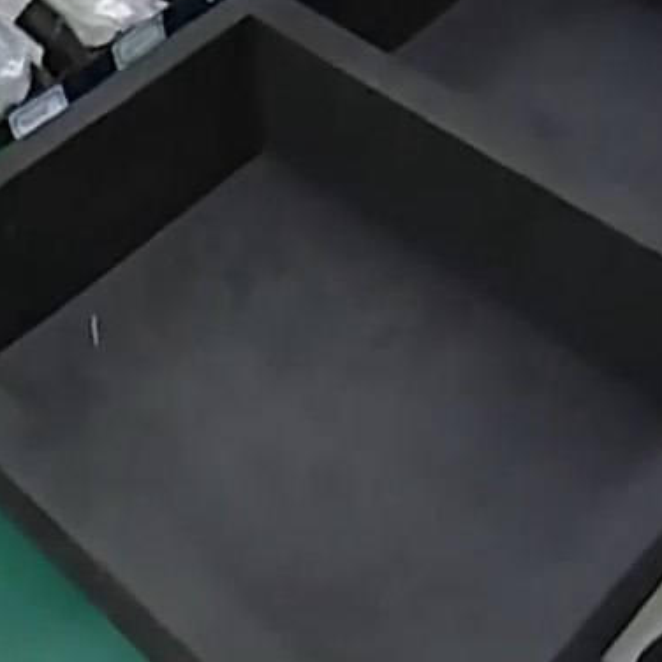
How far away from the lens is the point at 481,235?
561mm

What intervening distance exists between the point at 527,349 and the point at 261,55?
0.22 metres

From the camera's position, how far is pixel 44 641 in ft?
1.97

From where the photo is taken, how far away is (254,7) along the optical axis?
22.06 inches

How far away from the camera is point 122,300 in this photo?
0.58 meters

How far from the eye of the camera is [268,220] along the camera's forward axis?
0.60m

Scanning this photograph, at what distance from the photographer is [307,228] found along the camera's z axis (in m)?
0.59

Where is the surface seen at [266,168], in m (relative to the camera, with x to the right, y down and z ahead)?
(-0.039, -0.098, 0.623)

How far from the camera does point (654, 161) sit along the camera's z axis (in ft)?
1.99

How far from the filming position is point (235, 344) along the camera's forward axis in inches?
22.58

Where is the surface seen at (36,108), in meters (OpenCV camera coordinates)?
(-0.230, -0.172, 0.800)

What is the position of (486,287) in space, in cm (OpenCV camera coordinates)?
(8.6, -2.3, 56.0)

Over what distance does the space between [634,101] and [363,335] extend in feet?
0.73

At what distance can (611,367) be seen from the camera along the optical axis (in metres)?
0.53
